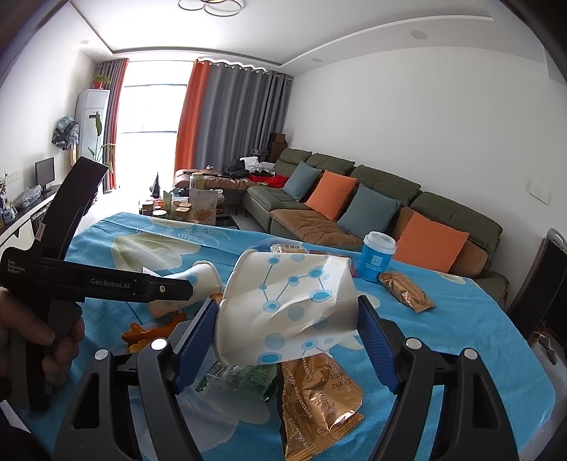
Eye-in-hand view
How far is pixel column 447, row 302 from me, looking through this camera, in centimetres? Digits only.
32.5
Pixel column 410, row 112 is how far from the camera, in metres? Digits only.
1.438
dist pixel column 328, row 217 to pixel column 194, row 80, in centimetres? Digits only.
309.7
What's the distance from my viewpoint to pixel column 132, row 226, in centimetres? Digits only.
35.6
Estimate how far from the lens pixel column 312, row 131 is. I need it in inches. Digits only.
108.9
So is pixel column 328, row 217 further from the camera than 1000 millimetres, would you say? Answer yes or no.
yes
